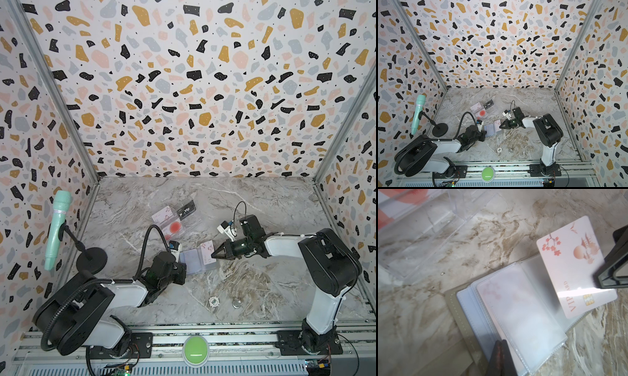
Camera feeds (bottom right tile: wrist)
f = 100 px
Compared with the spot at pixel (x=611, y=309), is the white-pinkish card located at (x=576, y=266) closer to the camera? Yes
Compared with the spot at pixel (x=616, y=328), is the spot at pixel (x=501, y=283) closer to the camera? Yes
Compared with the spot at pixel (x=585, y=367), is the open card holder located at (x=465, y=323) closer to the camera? Yes
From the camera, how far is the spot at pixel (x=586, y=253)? 0.111 m
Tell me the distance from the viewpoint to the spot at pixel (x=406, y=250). 0.103 m
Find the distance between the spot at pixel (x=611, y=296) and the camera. 0.111 m
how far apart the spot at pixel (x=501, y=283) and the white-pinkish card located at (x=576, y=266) 0.080 m
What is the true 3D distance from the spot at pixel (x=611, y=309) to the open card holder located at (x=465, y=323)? 0.231 m
